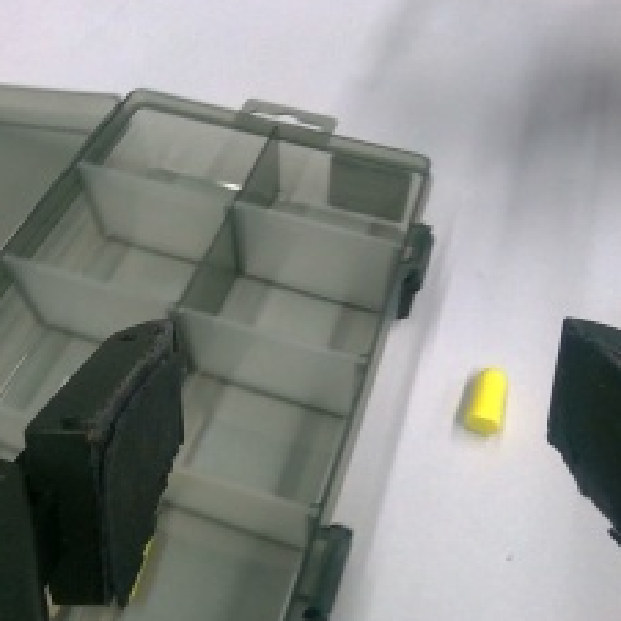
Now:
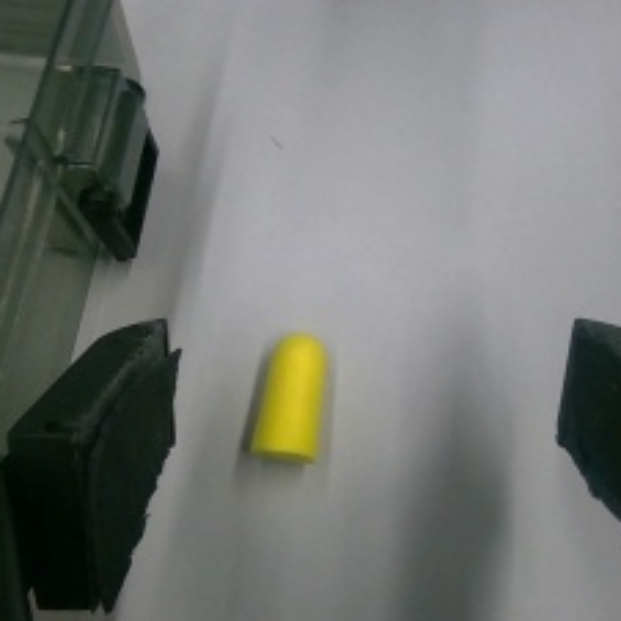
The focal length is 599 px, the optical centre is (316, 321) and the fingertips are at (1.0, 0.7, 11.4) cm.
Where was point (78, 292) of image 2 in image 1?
[381, 331]
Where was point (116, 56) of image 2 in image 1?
[424, 219]
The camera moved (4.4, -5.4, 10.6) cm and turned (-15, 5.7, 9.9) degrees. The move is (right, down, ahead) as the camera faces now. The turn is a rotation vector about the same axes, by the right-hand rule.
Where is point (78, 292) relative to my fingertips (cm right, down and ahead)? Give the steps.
Match in image 1: (381, 331)
Lens distortion: small
Without the rotation = (381, 331) rotated by (15, -5.7, -9.9) degrees = (309, 166)
Shift in x = 309 − 78 = 231 px
Pixels from centre = 309 − 316 = -7 px
Depth = (focal length × move right − pixels from centre × move ahead) ÷ shift = (599 × 4.4 − (-7) × 10.6) ÷ 231 = (2635.6 − (-74.2)) ÷ 231 = 2709.8 ÷ 231 = 11.7 cm
Right of the camera = (x − centre x) × depth ÷ focal length = (78 − 316) × 11.7 ÷ 599 = -4.6 cm
Down from the camera = (y − centre y) × depth ÷ focal length = (292 − 321) × 11.7 ÷ 599 = -0.6 cm
From the fingertips = (right, down, depth) − fingertips = (-4.6, -0.6, 11.7) − (1.0, 0.7, 11.4) = (-5.6, -1.3, 0.3) cm
If I closed now, would that point be between the fingertips? no
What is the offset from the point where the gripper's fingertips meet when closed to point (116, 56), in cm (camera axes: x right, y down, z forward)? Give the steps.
Match in image 1: (424, 219)
Lens distortion: small
Without the rotation = (424, 219) rotated by (15, -5.7, -9.9) degrees = (335, 35)
Shift in x = 335 − 116 = 219 px
Pixels from centre = 335 − 316 = 19 px
Depth = (focal length × move right − pixels from centre × move ahead) ÷ shift = (599 × 4.4 − 19 × 10.6) ÷ 219 = (2635.6 − 201.4) ÷ 219 = 2434.2 ÷ 219 = 11.1 cm
Right of the camera = (x − centre x) × depth ÷ focal length = (116 − 316) × 11.1 ÷ 599 = -3.7 cm
Down from the camera = (y − centre y) × depth ÷ focal length = (56 − 321) × 11.1 ÷ 599 = -4.9 cm
From the fingertips = (right, down, depth) − fingertips = (-3.7, -4.9, 11.1) − (1.0, 0.7, 11.4) = (-4.7, -5.6, -0.3) cm
If I closed now, would that point be between the fingertips? no
